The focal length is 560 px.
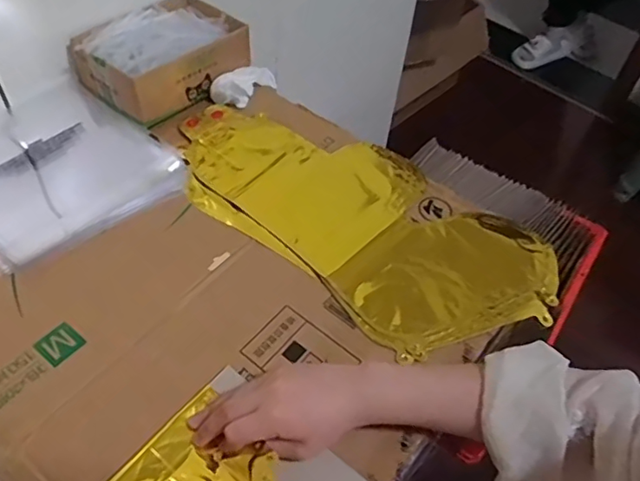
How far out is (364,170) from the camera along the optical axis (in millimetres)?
655

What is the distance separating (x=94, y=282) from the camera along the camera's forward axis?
20.93 inches

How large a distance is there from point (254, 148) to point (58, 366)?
0.324 meters

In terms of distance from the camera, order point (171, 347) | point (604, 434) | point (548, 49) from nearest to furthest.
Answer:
point (604, 434)
point (171, 347)
point (548, 49)

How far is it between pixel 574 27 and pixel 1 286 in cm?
271.2

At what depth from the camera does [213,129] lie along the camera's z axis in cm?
68.4

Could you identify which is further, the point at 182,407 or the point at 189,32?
the point at 189,32

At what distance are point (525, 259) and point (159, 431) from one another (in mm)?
407

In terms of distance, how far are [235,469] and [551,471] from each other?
24.3cm

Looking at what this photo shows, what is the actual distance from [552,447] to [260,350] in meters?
0.252

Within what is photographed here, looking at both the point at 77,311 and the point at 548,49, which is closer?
the point at 77,311

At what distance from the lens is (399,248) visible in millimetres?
590

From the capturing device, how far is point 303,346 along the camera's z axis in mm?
513

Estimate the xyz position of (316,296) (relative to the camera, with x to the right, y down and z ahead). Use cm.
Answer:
(-0.4, 5.5, 54.7)

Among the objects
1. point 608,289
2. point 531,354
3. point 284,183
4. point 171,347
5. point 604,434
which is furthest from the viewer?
point 608,289

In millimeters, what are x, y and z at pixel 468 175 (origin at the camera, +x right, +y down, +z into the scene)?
(285, -124, 1065)

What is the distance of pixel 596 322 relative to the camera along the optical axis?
1.681 metres

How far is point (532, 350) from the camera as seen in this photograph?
461mm

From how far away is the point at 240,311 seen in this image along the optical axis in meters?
0.533

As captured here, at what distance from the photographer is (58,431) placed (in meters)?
0.451

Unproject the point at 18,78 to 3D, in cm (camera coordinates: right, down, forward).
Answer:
(-36.2, -19.4, 66.7)

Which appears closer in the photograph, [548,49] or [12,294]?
[12,294]

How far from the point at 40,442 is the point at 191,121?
40.0 centimetres
